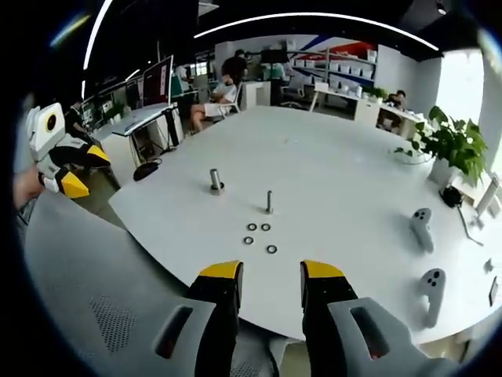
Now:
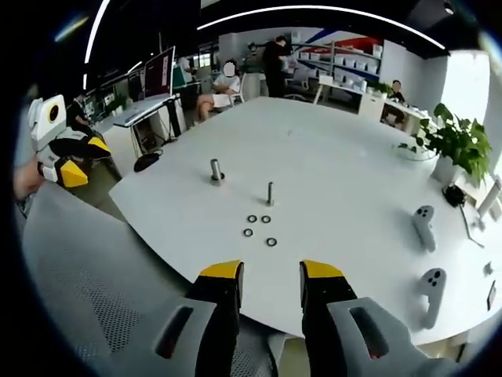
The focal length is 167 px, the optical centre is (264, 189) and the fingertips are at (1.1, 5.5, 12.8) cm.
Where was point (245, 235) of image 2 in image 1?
[245, 242]
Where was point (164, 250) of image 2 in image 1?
[163, 257]
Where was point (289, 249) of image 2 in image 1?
[289, 255]
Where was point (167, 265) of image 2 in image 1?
[167, 272]
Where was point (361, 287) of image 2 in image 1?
[361, 288]
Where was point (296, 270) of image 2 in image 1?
[296, 271]
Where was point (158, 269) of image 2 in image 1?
[159, 275]
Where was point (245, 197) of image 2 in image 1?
[245, 206]
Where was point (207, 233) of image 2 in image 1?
[207, 241]
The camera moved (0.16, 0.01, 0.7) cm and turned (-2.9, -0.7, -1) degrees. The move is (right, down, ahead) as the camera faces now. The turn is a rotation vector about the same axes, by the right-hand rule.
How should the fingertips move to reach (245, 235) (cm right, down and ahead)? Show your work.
Same point in image 1: (245, 242)
Lens distortion: small
With the camera's turn undone = (245, 242) rotated by (2.9, 0.7, 1) degrees = (246, 232)
Shift in y = 232 - 235 = -3 px, too small to triangulate
Depth: about 29.1 cm
Right of the camera: about -3.5 cm
Down from the camera: about 8.2 cm
Offset = (right, down, depth) - fingertips = (-3.5, 8.2, 29.1) - (1.1, 5.5, 12.8) = (-4.6, 2.7, 16.3) cm
If I closed now, would that point be between the fingertips? no
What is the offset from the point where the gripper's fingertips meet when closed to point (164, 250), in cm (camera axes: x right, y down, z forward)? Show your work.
Same point in image 1: (163, 257)
Lens distortion: too large to triangulate
Depth: about 25.8 cm
Right of the camera: about -19.1 cm
Down from the camera: about 11.7 cm
Offset = (right, down, depth) - fingertips = (-19.1, 11.7, 25.8) - (1.1, 5.5, 12.8) = (-20.2, 6.2, 13.0) cm
If I closed now, would that point be between the fingertips? no
